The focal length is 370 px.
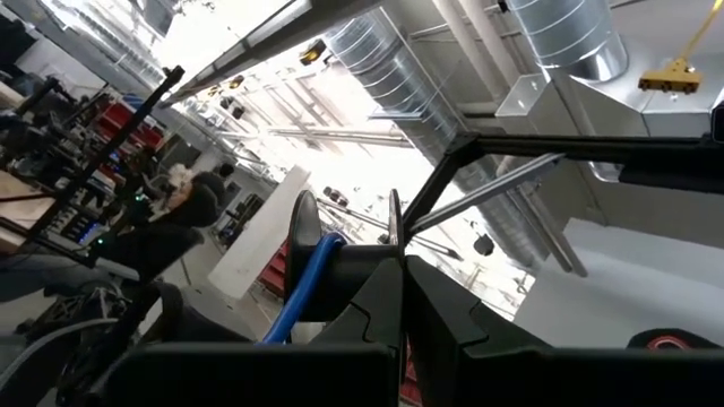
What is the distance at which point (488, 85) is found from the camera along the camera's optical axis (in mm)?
2542

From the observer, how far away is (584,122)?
176.4 cm

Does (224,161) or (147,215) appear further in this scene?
(224,161)

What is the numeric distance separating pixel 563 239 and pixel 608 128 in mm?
1893

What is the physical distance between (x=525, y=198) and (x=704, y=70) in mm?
1611

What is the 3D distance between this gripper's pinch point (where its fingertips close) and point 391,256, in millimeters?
5

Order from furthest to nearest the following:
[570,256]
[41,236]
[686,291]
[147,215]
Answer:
[570,256], [686,291], [147,215], [41,236]

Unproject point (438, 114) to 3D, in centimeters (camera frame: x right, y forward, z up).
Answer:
(61.9, 305.9, 76.8)

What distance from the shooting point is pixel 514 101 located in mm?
2104

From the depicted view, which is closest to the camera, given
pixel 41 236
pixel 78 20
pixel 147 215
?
pixel 41 236

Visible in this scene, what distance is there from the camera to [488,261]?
15.147 ft

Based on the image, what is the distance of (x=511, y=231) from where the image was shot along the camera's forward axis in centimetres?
377.7

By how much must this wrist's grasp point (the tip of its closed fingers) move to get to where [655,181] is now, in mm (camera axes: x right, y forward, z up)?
(387, 385, 53)

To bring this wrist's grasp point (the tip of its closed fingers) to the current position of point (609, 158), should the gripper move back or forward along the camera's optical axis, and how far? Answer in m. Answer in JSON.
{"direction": "forward", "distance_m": 0.432}

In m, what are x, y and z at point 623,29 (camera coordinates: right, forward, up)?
(1.307, 1.823, 0.890)

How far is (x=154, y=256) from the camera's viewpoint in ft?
7.258

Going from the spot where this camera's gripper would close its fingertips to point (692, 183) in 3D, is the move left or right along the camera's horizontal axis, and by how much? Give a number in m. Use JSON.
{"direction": "right", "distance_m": 0.408}

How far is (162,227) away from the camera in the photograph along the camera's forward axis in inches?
88.83

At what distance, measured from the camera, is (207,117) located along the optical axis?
5.555 metres

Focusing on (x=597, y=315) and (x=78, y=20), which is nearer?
(x=597, y=315)

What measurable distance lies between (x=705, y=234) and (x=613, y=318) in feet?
3.117

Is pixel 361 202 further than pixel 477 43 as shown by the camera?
Yes

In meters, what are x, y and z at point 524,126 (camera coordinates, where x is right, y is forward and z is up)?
(0.897, 2.045, 0.452)

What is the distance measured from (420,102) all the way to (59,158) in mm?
2779

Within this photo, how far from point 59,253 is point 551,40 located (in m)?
2.521

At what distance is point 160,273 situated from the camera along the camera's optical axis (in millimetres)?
2272

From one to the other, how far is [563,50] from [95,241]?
2.514 metres
